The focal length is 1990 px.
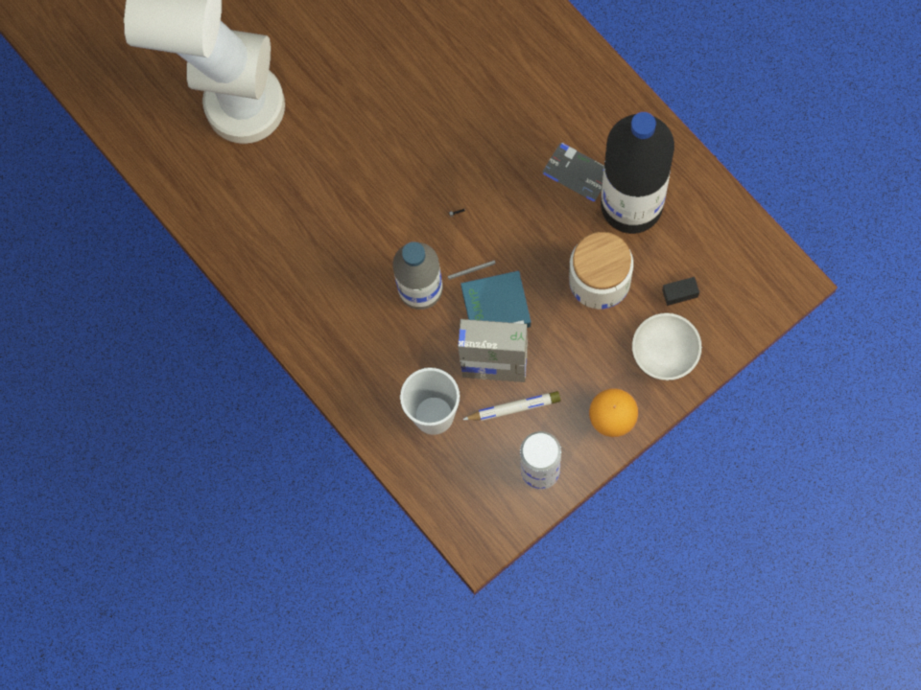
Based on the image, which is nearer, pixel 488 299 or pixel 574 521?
pixel 488 299

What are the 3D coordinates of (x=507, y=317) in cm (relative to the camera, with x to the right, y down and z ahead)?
(6.5, -3.8, 274.0)

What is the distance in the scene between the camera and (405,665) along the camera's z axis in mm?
3401

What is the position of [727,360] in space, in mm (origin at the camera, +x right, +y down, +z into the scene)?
(367, 22, 2740)

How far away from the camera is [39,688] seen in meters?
3.41

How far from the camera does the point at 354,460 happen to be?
349.6cm

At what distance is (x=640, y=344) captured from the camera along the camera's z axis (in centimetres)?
273.9

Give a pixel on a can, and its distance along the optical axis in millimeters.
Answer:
[540, 460], 2577 millimeters

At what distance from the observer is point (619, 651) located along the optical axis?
339.4 cm

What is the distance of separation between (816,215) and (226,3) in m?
1.22

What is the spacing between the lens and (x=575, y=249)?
2.69m

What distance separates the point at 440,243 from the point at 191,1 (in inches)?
24.09

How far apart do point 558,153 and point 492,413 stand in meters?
0.39

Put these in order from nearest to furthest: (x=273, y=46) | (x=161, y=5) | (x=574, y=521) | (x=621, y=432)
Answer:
(x=161, y=5) → (x=621, y=432) → (x=273, y=46) → (x=574, y=521)

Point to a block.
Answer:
[680, 290]

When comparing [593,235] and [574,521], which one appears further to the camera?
[574,521]

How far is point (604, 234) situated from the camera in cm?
268.9

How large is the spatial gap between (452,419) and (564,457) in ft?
0.54

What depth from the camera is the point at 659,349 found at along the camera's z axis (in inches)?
108.02
